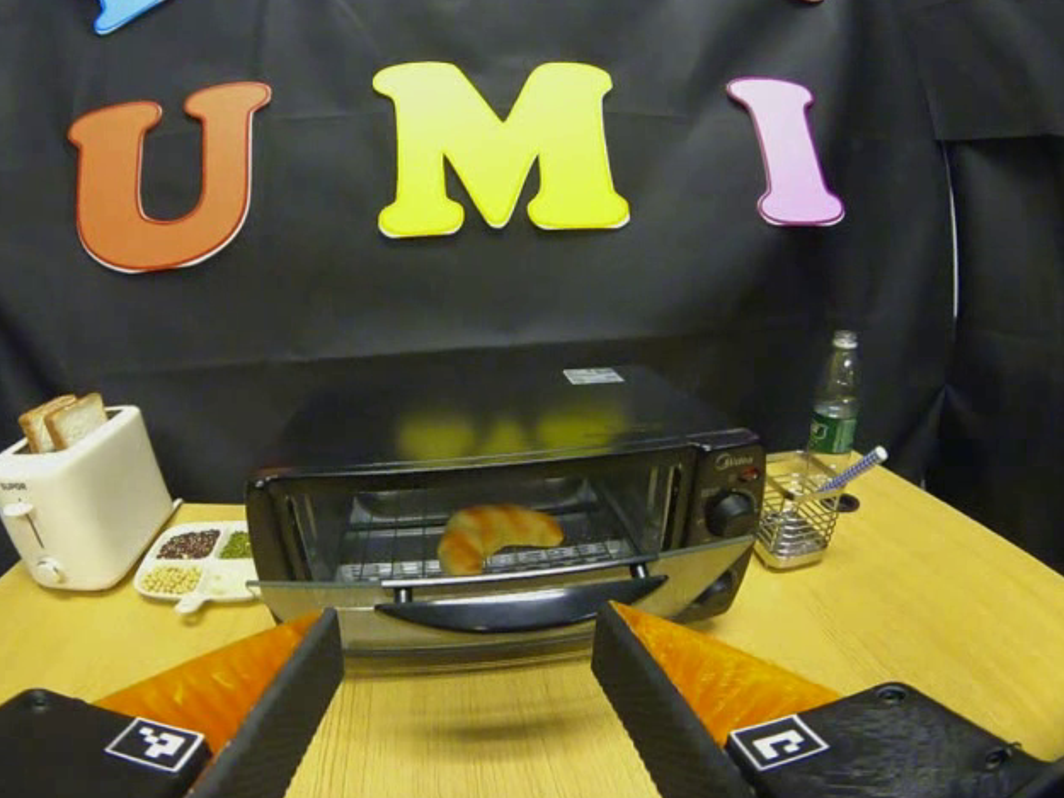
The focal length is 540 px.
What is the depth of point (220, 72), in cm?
55.9
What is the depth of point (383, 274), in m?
0.640
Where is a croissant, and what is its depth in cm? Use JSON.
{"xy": [501, 535], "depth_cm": 36.7}
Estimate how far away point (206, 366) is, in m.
0.626
